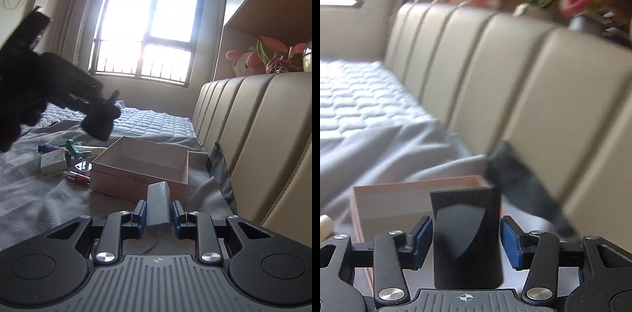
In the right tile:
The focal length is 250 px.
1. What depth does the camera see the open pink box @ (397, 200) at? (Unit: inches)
It's about 12.8 in away.
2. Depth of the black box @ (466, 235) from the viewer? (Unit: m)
That's 0.122 m.
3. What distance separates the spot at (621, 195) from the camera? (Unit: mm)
It's roughly 297 mm from the lens.
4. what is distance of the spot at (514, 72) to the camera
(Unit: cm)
Approximately 45.4 cm.
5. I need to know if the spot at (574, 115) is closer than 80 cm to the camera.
Yep
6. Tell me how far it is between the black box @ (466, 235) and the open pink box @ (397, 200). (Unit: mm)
Around 229 mm.
